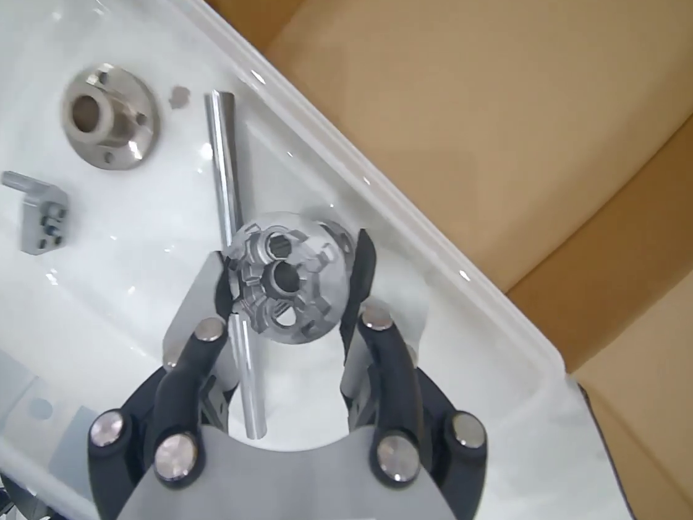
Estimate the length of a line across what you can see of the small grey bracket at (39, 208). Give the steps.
Physical span ≈ 4.7 cm
Edges: (31, 177), (51, 250)
Apparent span = √((51 - 31)² + (250 - 177)²) = 76 px
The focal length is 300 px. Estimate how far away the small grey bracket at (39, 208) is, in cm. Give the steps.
Depth = focal length · physical span / apparent span = 300 · 4.7 / 76 = 18.6 cm
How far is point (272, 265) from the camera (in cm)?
11.9
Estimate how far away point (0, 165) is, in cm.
18.1
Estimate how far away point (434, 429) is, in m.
0.073
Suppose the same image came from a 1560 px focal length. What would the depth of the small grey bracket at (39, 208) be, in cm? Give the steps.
Depth = focal length · physical span / apparent span = 1560 · 4.7 / 76 = 96.5 cm
